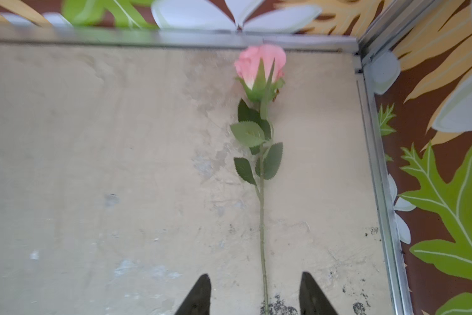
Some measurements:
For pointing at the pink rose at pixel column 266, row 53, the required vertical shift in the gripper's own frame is up.
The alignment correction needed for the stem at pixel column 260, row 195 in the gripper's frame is 0.6cm right and 6.4cm down.
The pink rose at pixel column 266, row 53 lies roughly 22.0cm from the fingertips.
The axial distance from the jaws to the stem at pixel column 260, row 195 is 16.2cm.
